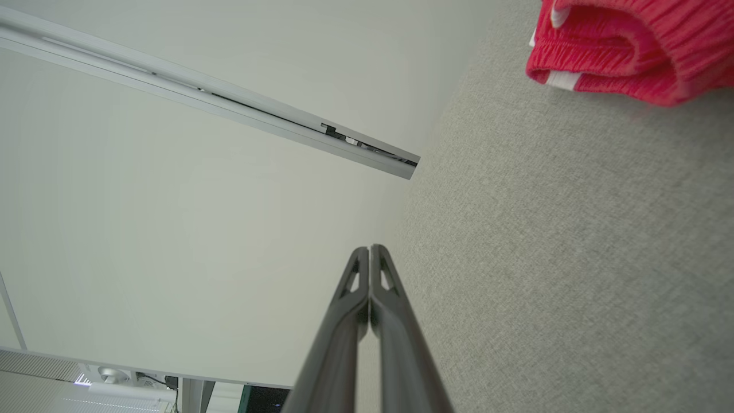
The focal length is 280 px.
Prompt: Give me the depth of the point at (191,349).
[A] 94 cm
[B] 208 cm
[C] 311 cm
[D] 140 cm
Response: [A]

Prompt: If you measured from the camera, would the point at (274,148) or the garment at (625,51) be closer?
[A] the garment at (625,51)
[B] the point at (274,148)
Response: [A]

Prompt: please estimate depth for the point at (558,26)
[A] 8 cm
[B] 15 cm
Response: [B]

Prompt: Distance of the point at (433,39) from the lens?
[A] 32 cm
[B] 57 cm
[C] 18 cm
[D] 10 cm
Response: [B]

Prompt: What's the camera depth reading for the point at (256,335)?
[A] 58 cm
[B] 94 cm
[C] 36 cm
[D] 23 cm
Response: [B]

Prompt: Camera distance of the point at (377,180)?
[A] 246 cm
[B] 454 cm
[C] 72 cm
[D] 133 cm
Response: [C]

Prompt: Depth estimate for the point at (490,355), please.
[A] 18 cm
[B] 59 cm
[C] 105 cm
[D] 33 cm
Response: [A]

